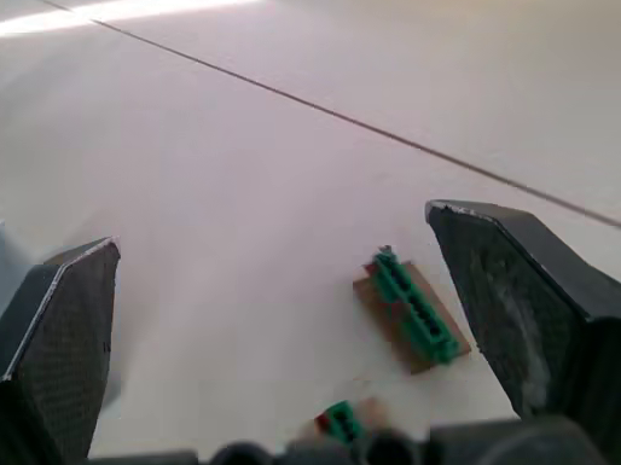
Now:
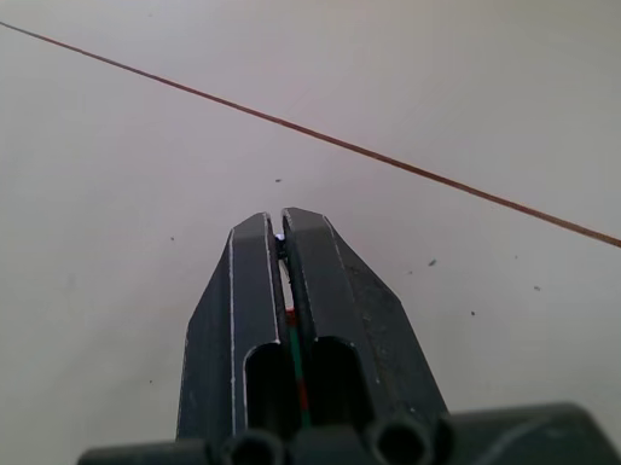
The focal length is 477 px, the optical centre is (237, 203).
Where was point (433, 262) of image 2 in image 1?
hidden
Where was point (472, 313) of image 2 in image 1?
hidden
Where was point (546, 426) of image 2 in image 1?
on the gripper
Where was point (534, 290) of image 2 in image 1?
hidden
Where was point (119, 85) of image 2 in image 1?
[258, 95]
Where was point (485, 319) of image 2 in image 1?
hidden
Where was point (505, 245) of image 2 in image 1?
hidden
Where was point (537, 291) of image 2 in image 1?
hidden
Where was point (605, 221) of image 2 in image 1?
out of view
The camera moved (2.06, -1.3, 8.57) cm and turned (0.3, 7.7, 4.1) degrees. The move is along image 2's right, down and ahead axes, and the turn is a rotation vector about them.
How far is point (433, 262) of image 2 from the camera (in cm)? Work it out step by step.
Match in image 1: hidden, so can't triangulate
Estimated depth ~ 13.5 cm
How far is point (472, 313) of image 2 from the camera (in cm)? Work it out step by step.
Match in image 1: hidden, so can't triangulate
Estimated depth ~ 12.4 cm
